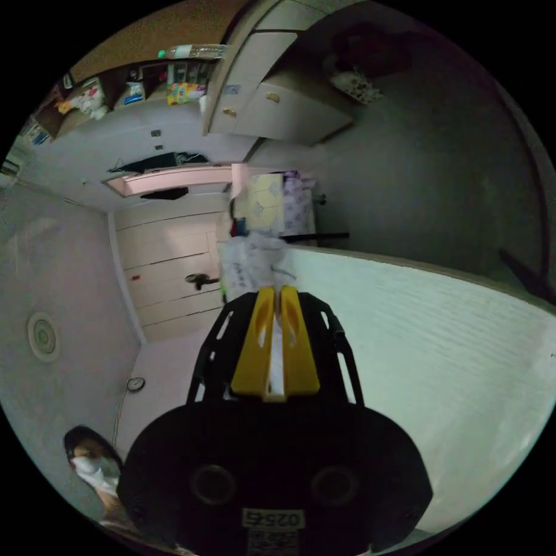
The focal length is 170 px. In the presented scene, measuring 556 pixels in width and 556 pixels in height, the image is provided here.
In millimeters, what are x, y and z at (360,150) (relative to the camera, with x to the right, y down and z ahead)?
(447, -699, 703)

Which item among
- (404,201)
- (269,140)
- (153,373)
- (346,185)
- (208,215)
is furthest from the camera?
(208,215)

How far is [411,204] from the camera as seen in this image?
22.57 inches

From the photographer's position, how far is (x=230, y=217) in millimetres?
1275

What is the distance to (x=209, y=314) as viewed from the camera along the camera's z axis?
365.3cm

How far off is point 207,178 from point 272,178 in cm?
231.1

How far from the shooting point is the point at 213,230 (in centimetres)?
323.2

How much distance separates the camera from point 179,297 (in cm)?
324.8

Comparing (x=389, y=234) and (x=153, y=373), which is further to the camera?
(x=153, y=373)

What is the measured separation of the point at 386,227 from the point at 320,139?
0.699 metres

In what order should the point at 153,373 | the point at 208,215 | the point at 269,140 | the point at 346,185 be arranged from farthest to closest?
1. the point at 208,215
2. the point at 153,373
3. the point at 269,140
4. the point at 346,185

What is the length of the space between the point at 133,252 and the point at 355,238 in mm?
3671

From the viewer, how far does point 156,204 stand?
8.332 feet

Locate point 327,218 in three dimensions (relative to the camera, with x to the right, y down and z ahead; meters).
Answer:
(0.335, -0.408, 1.080)

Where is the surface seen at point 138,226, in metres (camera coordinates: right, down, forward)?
(-2.654, -1.033, 2.483)

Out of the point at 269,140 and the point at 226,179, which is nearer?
the point at 269,140

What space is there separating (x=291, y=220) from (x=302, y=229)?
96mm

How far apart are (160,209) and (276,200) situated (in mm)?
2999

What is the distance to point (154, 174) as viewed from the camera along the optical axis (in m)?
1.966

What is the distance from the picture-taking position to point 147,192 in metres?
2.057

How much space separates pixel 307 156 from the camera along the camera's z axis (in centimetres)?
106.3

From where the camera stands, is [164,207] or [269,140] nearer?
[269,140]

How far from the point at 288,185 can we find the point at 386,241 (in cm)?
59.2
